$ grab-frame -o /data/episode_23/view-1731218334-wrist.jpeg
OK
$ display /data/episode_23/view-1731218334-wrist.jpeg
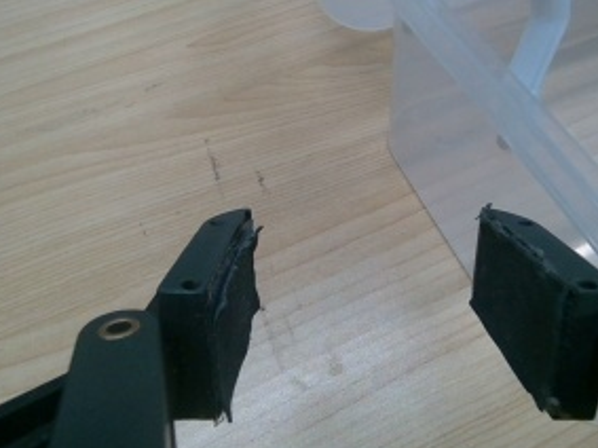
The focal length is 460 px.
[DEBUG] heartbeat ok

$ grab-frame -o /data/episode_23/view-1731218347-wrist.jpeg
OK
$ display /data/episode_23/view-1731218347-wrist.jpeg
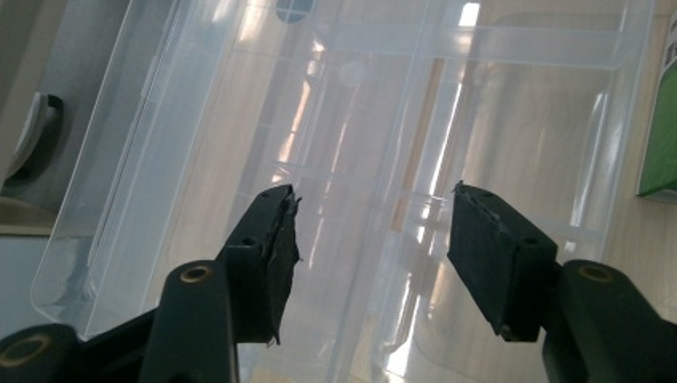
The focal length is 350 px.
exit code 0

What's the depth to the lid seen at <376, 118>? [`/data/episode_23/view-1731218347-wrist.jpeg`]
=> The depth of the lid seen at <376, 118> is 33.1 centimetres.
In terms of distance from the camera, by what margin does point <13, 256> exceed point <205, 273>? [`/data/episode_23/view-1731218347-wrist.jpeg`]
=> The distance from the camera to point <13, 256> exceeds that to point <205, 273> by 96.8 centimetres.
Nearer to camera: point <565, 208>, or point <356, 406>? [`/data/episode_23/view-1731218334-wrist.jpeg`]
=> Weighing point <565, 208> against point <356, 406> for camera distance, the nearer is point <565, 208>.
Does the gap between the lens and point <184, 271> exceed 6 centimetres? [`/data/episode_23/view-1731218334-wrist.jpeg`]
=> yep
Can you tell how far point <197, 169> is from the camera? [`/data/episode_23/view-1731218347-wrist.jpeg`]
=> Point <197, 169> is at a depth of 39.9 centimetres.
